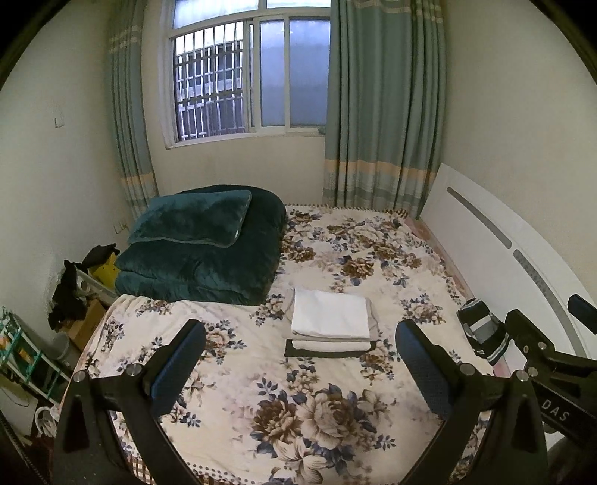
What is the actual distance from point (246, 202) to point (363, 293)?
0.87 meters

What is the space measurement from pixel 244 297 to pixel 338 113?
1579 millimetres

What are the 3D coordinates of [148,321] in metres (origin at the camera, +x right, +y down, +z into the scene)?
(-0.733, 0.347, 0.954)

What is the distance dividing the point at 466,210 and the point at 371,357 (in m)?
1.26

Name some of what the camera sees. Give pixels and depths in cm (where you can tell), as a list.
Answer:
- floral bed [261,380]: 77.5 cm
- pillow [196,217]: 125.5 cm
- white headboard [503,254]
- rack [22,354]
- dark striped garment [481,329]: 85.6 cm

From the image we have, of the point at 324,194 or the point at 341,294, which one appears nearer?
the point at 341,294

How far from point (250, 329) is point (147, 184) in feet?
6.54

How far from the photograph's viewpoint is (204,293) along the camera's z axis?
1.08m

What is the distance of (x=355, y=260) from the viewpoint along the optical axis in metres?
1.40

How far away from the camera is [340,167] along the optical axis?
1872 millimetres

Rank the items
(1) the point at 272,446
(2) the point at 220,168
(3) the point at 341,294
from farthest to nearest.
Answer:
(2) the point at 220,168 > (3) the point at 341,294 > (1) the point at 272,446

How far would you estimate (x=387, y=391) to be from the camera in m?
0.72

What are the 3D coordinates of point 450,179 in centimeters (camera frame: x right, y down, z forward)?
(128.3, -59.7, 148.0)

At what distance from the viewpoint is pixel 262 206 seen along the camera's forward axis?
4.789ft

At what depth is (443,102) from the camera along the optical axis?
131.1 cm

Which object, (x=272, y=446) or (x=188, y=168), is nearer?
(x=272, y=446)

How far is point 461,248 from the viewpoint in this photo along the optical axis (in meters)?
1.32

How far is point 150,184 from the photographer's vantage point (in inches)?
79.73
